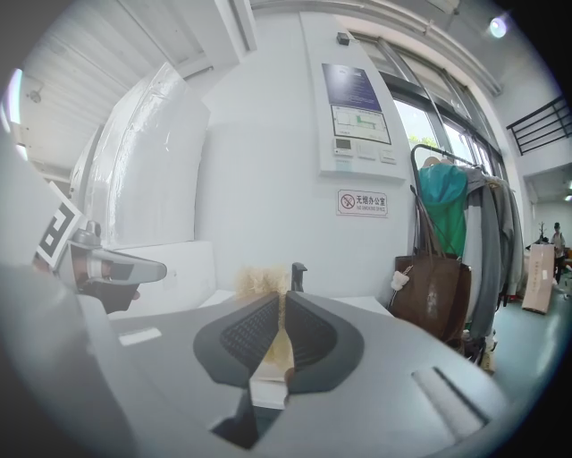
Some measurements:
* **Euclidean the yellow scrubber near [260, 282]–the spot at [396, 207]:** 71 centimeters.
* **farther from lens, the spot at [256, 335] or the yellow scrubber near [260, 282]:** The yellow scrubber near [260, 282].
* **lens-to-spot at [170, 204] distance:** 41 centimeters.
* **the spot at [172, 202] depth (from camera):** 41 centimeters.
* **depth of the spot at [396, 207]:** 53 centimeters.
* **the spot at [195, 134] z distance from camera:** 48 centimeters.
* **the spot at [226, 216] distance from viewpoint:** 59 centimeters.
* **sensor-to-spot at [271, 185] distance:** 59 centimeters.
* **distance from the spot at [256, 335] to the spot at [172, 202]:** 55 centimeters.
